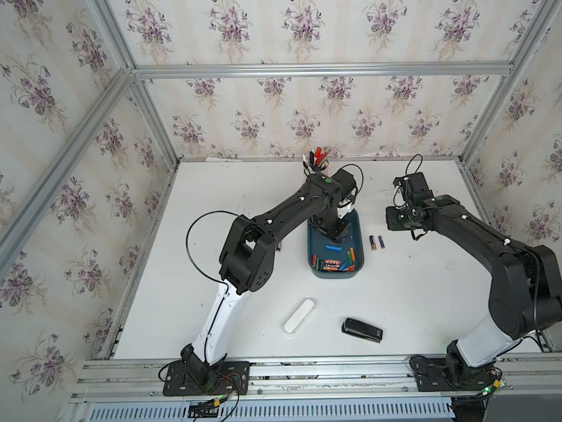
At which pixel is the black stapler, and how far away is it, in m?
(351, 326), 0.797 m
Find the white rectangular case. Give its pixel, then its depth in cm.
(305, 309), 82.7 cm
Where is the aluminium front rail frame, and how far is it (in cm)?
(543, 394), 75.9 cm
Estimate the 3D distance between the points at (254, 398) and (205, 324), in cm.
25.1
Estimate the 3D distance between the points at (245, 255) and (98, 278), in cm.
54.1
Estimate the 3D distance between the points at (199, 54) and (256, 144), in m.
0.384
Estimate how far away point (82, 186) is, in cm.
78.3
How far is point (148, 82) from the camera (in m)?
1.002
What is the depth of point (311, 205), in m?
0.650
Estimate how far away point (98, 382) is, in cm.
75.7
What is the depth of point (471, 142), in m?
1.203
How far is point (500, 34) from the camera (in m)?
0.911
